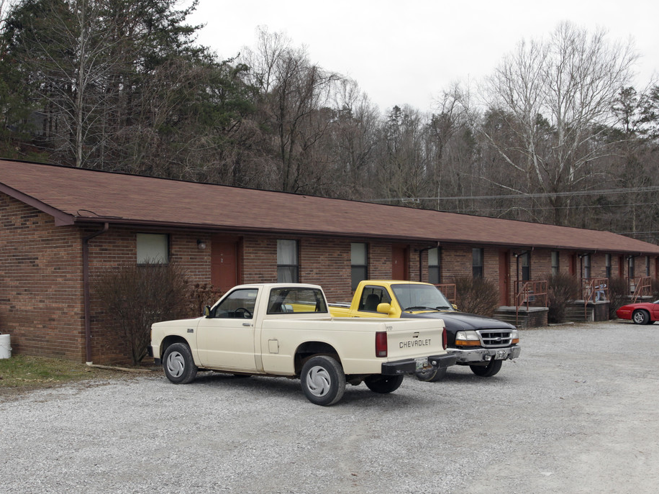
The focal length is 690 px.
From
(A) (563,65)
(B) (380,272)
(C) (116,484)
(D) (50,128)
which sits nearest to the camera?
(C) (116,484)

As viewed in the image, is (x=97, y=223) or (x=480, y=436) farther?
(x=97, y=223)

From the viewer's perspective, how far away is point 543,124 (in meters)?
51.0

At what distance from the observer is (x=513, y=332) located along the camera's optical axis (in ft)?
40.8

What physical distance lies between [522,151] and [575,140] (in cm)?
338

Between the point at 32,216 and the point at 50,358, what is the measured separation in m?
2.92

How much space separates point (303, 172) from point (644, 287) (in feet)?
61.0

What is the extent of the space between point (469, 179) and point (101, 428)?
4925 cm

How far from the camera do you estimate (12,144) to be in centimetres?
2843

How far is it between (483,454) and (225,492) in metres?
2.77

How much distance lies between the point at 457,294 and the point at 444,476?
51.7ft

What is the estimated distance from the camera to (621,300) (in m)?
31.4

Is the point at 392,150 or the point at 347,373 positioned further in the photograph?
the point at 392,150

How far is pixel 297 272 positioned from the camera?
721 inches

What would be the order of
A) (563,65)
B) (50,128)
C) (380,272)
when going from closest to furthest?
(380,272), (50,128), (563,65)

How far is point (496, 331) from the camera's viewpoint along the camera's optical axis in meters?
12.1

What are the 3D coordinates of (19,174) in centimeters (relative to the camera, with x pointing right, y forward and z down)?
(-693, 1500, -162)

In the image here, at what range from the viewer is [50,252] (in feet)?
43.9

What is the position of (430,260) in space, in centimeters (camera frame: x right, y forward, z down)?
(339, 2371, 46)

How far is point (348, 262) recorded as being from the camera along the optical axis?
20.1 metres

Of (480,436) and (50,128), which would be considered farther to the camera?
(50,128)

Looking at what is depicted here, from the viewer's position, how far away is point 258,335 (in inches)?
390

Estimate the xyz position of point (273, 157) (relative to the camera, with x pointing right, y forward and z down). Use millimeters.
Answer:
(-2814, 34615, -4510)
